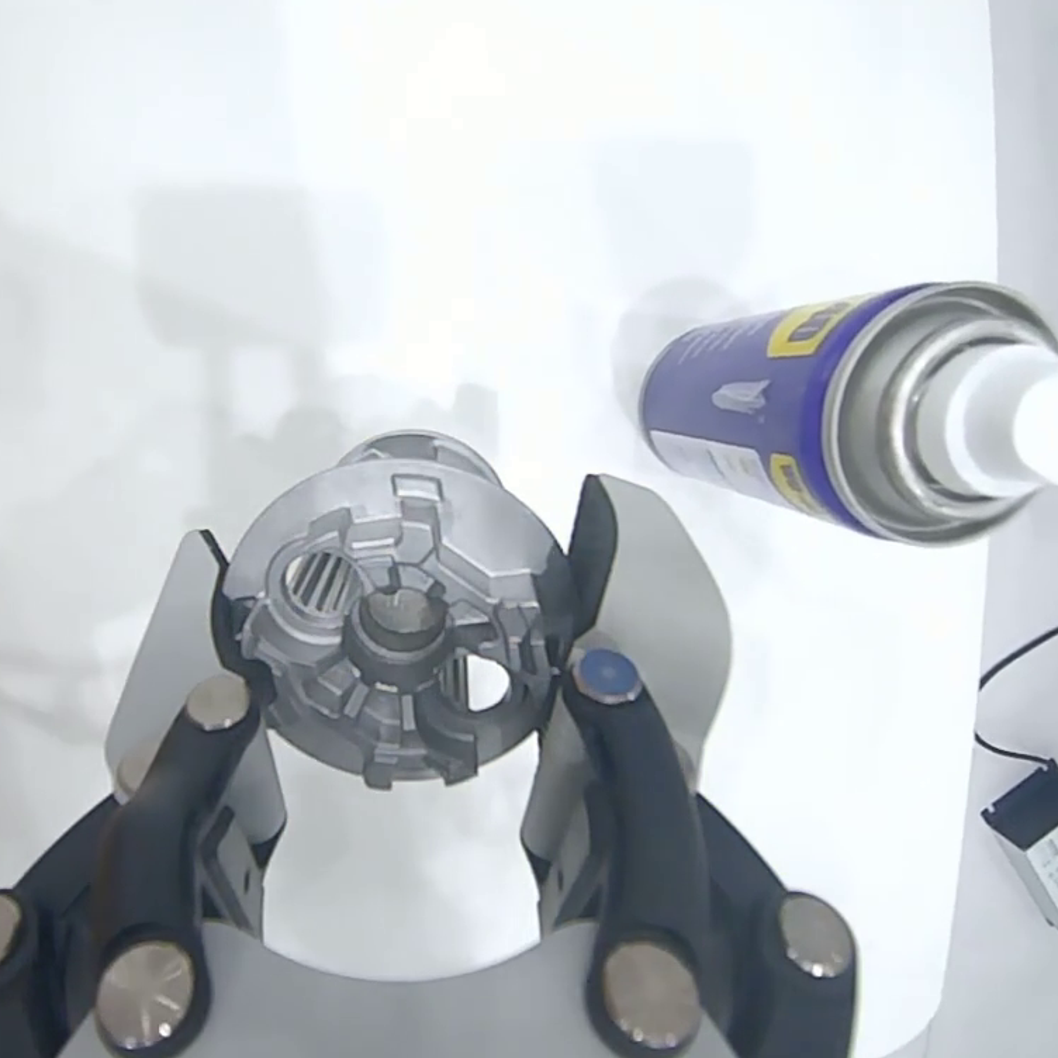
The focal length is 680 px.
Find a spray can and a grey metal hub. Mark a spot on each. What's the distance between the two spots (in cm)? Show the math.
Spray can: at (905, 415), depth ~ 11.0 cm
Grey metal hub: at (398, 564), depth ~ 10.3 cm
Difference across the image ~ 8.7 cm
Depth difference = 11.0 - 10.3 = 0.7 cm
Distance = sqrt(difference across the image**2 + depth difference**2) = sqrt(8.7**2 + 0.7**2) = 8.7 cm
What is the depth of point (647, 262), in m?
0.19
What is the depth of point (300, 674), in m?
0.11
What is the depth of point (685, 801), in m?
0.07
